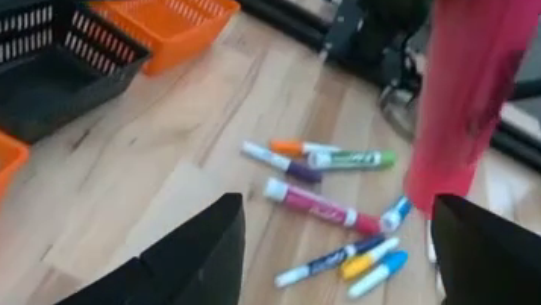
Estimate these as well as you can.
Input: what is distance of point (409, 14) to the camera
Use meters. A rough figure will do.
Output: 0.67 meters or so.
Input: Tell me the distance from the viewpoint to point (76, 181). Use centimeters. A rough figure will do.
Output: The camera is 40 centimeters from point (76, 181).
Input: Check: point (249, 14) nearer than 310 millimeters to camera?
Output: No.
